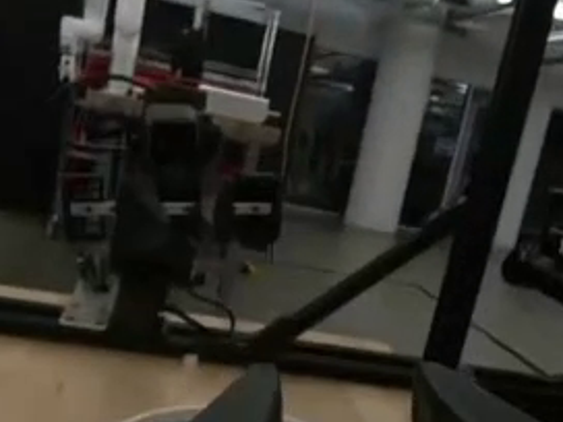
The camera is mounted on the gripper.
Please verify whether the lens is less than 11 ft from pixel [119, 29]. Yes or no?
Yes.

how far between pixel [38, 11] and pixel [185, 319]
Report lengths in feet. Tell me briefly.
Around 11.4 ft, point to point.

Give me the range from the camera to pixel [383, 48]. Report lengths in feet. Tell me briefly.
The camera is 17.3 ft from pixel [383, 48].

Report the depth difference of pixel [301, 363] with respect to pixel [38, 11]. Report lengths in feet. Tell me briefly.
-9.9 ft, approximately.

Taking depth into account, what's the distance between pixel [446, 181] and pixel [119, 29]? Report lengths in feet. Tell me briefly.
It's about 11.2 ft.

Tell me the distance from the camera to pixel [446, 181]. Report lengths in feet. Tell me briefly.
Its depth is about 17.7 ft.

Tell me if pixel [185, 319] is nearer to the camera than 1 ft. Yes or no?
No.

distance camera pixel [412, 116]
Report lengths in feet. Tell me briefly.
I'd estimate 17.5 ft.

